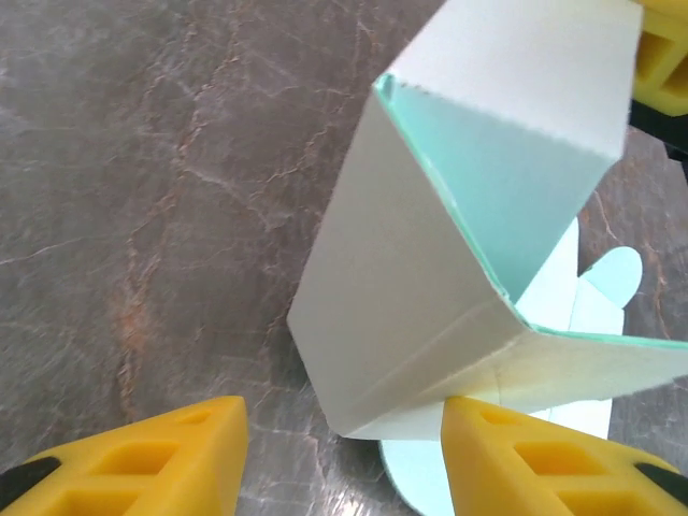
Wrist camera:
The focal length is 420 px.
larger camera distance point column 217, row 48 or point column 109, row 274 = Point column 217, row 48
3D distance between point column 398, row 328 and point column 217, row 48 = 6.2 in
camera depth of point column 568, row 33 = 3.3 in
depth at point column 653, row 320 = 11.6 in
